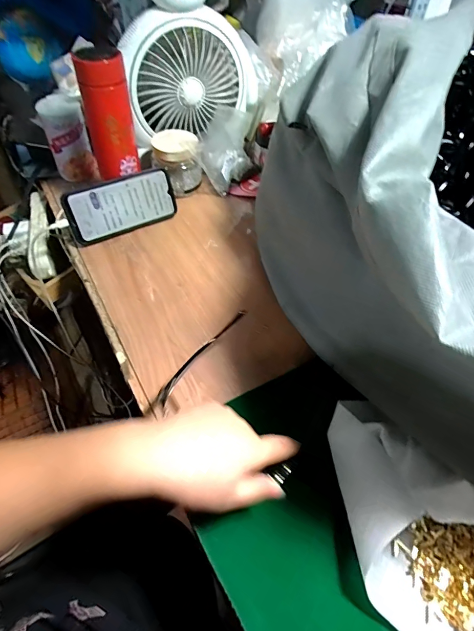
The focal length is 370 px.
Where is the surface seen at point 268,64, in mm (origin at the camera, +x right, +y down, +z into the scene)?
(59, -475, 706)

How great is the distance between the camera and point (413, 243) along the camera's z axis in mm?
236

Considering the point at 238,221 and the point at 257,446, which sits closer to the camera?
the point at 257,446

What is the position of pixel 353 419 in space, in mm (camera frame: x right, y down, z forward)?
(122, 109, 391)

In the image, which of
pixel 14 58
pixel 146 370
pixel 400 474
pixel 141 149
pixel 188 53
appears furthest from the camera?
pixel 14 58

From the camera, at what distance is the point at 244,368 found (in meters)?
0.451

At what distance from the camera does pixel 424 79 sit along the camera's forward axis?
316mm

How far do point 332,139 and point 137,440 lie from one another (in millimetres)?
331

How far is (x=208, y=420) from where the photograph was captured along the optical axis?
29.8 cm

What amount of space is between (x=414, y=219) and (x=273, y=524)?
0.943 ft

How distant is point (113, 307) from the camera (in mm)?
506

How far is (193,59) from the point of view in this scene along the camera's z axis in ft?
1.972

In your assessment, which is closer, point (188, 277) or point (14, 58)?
point (188, 277)

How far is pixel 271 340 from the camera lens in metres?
0.469

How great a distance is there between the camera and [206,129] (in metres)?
0.667

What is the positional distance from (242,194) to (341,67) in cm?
29.3

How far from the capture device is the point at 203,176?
2.192ft

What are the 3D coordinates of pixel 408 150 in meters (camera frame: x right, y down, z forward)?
(0.136, -0.130, 0.295)

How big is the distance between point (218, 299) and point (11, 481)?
1.063 feet

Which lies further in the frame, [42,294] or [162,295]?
[42,294]

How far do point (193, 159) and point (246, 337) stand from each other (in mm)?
339

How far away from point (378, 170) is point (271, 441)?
232 mm

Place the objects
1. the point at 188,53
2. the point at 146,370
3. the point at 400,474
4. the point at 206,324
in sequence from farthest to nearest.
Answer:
the point at 188,53 > the point at 206,324 > the point at 146,370 > the point at 400,474
